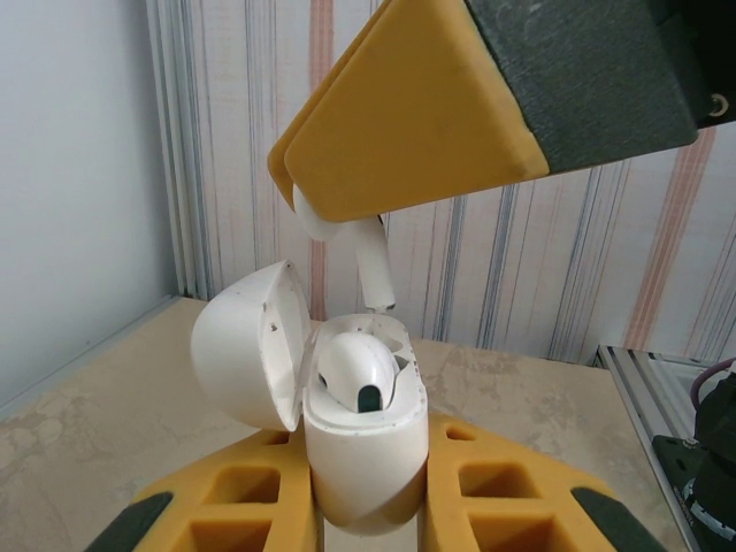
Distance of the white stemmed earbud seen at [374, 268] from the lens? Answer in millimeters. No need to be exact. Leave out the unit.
87
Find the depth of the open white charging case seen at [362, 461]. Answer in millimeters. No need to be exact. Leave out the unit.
67
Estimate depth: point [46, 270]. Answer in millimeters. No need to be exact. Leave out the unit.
639
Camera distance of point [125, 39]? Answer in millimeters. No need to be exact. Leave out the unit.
704
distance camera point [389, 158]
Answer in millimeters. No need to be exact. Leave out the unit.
73
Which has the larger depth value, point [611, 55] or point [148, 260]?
point [148, 260]
